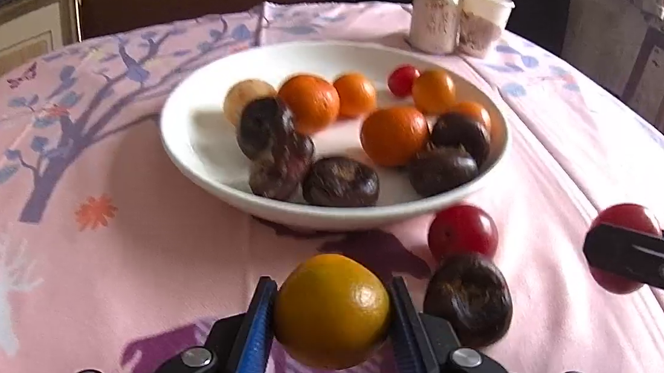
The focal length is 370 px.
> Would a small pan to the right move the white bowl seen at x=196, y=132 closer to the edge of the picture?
yes
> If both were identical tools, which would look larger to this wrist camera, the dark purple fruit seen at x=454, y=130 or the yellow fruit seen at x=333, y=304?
the yellow fruit
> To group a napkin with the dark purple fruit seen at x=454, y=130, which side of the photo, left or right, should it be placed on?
right
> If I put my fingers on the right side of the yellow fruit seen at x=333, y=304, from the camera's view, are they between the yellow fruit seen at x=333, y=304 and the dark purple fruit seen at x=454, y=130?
yes
